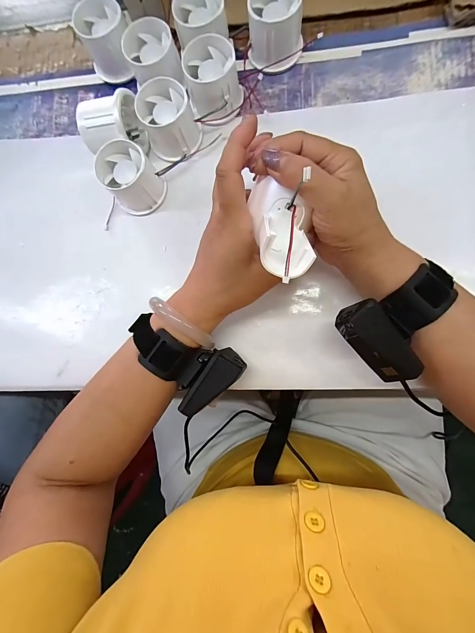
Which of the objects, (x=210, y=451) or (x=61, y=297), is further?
(x=210, y=451)

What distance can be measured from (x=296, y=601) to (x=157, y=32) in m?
0.48

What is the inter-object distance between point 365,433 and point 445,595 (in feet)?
0.83

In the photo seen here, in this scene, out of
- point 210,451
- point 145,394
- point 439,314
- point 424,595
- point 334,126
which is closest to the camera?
point 424,595

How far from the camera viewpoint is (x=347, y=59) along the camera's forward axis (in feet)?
1.04

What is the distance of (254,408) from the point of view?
19.31 inches

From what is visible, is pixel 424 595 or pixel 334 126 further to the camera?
pixel 334 126

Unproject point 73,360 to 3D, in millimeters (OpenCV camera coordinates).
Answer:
(-179, 48, 325)

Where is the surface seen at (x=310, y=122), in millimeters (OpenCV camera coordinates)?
(76, -200, 308)

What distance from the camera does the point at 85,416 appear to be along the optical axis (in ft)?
0.83

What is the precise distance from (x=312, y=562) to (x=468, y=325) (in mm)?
191

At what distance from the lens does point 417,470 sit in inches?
15.07

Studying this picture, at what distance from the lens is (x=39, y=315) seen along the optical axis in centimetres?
33.0

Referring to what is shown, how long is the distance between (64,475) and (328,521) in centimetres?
20.7

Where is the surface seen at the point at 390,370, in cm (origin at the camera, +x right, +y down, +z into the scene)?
(11.9, 4.2, 23.1)

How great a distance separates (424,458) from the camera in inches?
15.31

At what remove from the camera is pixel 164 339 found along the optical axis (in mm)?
248

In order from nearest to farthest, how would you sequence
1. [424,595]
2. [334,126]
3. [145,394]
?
[424,595]
[145,394]
[334,126]

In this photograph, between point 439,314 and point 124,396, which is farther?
point 124,396

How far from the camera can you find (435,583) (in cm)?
16.1

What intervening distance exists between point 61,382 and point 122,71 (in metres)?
0.35

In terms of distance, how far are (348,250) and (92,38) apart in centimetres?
34.4

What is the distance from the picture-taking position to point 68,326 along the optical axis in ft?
1.07
